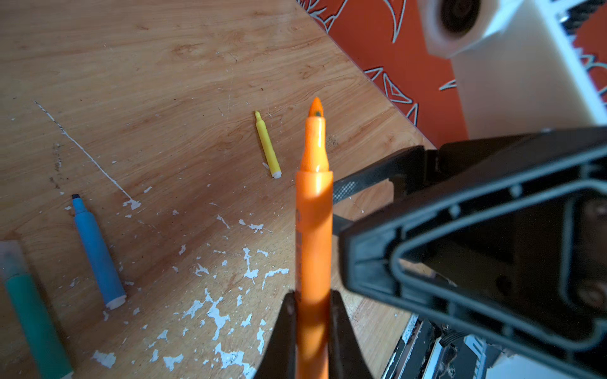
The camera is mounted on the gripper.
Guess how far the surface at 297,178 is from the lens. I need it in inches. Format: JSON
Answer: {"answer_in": 3.2}
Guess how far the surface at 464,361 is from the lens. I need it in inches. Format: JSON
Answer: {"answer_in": 12.2}
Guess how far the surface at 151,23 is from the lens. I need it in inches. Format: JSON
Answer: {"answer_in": 14.8}
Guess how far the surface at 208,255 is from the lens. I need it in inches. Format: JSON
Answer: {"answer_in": 10.1}
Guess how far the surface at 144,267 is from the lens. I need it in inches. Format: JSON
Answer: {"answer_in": 9.1}
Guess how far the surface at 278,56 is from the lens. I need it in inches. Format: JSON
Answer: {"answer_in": 18.1}
